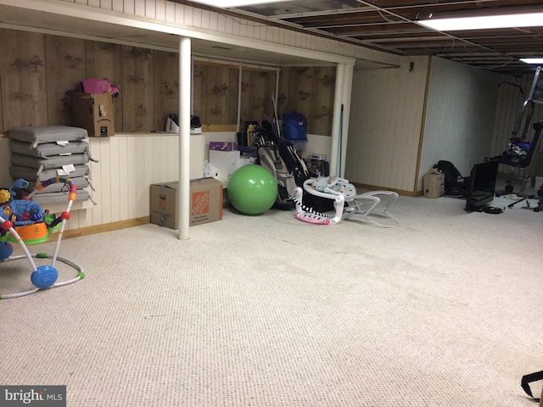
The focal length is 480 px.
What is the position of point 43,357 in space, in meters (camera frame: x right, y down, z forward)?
(-1.21, 0.82, 2.56)

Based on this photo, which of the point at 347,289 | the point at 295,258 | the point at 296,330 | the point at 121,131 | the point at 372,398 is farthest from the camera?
the point at 121,131

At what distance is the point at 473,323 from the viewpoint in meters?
3.22

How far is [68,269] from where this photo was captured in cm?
383

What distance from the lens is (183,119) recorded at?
4.57 m

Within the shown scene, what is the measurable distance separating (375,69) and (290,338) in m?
5.92

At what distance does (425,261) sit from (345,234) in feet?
3.31

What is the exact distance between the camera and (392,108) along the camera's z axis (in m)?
7.68

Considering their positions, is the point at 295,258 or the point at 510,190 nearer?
the point at 295,258

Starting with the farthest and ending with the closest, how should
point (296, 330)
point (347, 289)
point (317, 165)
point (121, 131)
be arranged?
1. point (317, 165)
2. point (121, 131)
3. point (347, 289)
4. point (296, 330)

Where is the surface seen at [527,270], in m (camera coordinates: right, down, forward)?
(2.30, 0.61, 4.31)

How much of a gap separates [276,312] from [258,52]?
3.46 metres

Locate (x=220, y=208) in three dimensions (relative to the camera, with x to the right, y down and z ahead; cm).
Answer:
(-59, 5, 552)

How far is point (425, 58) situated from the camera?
23.9 feet

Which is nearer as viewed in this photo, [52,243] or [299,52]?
[52,243]

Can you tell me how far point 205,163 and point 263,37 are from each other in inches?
66.4

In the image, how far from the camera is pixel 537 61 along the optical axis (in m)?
7.17

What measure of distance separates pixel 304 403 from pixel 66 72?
12.9 ft

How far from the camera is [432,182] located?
24.6 ft

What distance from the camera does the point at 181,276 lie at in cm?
379

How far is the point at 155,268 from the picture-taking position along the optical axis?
155 inches

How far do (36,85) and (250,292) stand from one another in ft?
9.41

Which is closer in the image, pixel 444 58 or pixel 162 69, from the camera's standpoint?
pixel 162 69
